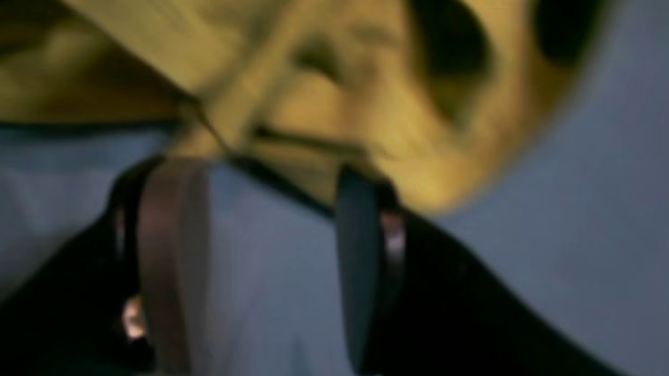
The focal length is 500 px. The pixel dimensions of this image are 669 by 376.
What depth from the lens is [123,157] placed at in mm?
213

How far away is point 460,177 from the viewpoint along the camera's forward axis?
177mm

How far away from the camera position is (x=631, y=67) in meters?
0.194

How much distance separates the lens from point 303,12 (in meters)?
0.156

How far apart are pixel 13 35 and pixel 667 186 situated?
25.3 centimetres

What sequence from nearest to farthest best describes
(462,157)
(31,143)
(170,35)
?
1. (170,35)
2. (462,157)
3. (31,143)

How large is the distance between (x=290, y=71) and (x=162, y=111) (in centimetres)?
7.0

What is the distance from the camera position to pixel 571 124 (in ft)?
0.628

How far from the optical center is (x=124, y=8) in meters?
0.133

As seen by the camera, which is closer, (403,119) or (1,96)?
(403,119)

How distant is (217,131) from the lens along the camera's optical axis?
0.157 meters

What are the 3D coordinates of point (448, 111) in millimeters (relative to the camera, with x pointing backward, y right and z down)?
(-174, 37, -25)

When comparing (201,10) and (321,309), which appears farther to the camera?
(321,309)

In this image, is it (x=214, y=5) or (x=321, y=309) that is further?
(x=321, y=309)

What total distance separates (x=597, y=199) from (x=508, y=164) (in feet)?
0.102

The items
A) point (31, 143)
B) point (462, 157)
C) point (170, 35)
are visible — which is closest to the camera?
point (170, 35)

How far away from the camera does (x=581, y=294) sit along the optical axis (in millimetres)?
178

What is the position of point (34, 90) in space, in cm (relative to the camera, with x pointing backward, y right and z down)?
(-20.8, -13.3, -4.3)

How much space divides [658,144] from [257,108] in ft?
0.448

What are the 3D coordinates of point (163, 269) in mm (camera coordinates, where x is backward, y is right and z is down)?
(-82, -29, 14)

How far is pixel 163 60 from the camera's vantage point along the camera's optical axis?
0.144 m

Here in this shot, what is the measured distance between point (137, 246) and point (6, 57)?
0.176 meters

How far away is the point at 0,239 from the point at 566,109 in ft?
0.796
